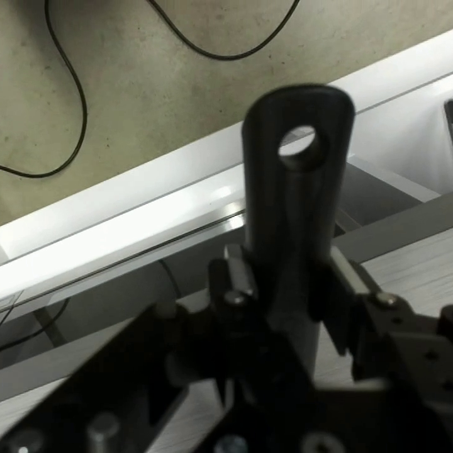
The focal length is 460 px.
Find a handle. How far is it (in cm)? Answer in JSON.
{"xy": [290, 181], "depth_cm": 12.8}
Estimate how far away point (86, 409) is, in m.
0.09
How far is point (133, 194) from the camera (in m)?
1.10
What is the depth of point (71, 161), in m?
1.19
